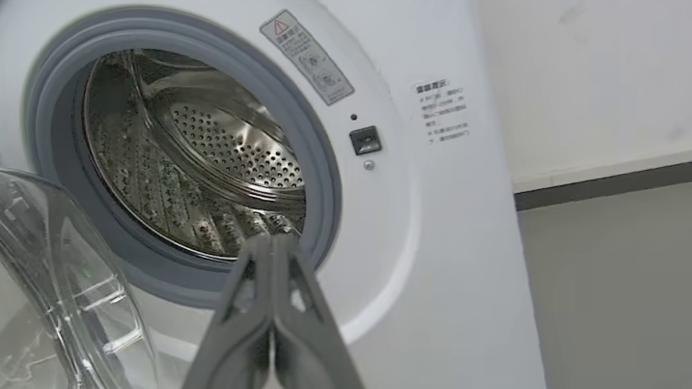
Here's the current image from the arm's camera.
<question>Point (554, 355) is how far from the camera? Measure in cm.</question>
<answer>Looks like 73.6 centimetres.</answer>
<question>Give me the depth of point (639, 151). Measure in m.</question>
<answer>Looks like 0.966 metres.</answer>
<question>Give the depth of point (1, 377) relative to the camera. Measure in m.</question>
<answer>I'd say 0.238 metres.</answer>
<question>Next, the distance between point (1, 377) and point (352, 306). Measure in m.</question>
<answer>My estimate is 0.332 metres.</answer>
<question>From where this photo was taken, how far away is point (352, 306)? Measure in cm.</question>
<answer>The camera is 50.0 centimetres from point (352, 306).</answer>
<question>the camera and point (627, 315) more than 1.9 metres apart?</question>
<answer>No.</answer>
